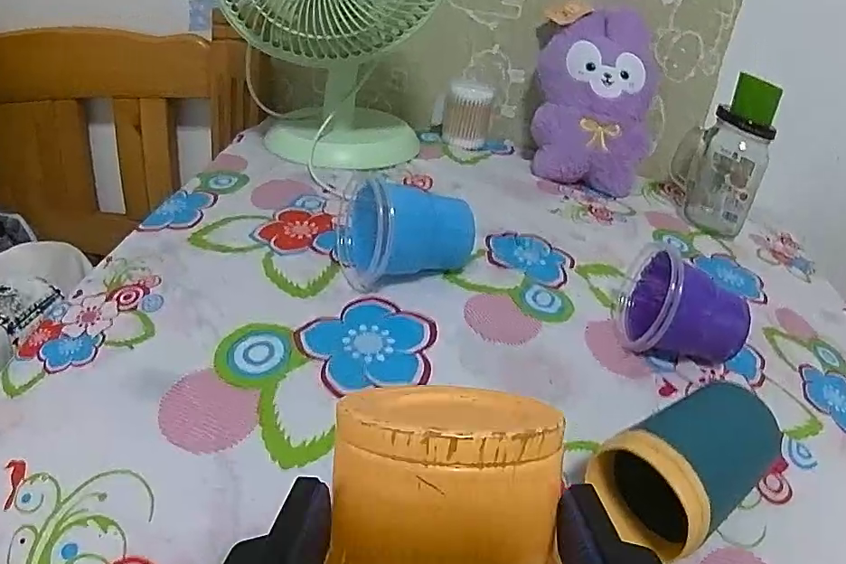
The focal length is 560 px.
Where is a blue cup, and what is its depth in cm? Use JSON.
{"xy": [412, 246], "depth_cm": 36.0}
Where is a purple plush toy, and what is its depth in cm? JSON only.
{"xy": [597, 92], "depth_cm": 53.6}
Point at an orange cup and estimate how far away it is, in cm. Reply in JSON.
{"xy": [444, 558], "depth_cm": 10.2}
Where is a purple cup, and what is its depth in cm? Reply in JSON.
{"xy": [688, 318], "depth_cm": 33.1}
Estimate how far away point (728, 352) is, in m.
0.350
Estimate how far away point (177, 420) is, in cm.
26.6
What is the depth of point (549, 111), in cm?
56.8
